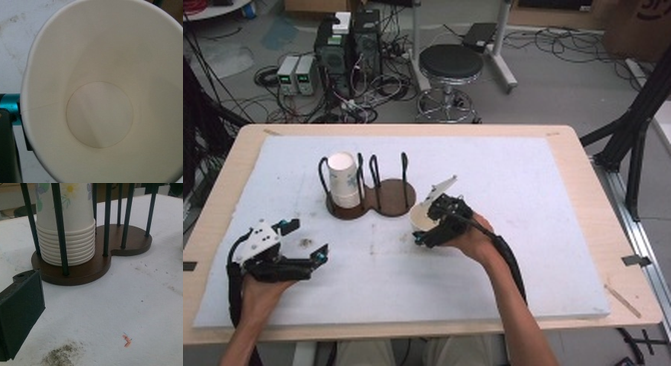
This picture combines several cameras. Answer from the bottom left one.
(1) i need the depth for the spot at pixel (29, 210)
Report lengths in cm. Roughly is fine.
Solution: 20 cm
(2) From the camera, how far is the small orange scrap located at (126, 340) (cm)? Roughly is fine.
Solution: 14 cm
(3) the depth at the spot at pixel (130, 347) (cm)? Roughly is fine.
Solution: 13 cm
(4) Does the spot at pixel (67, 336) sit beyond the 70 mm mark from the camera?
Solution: yes
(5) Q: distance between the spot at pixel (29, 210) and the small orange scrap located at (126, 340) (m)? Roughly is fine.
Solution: 0.17 m
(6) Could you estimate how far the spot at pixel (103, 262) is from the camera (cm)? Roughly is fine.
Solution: 22 cm
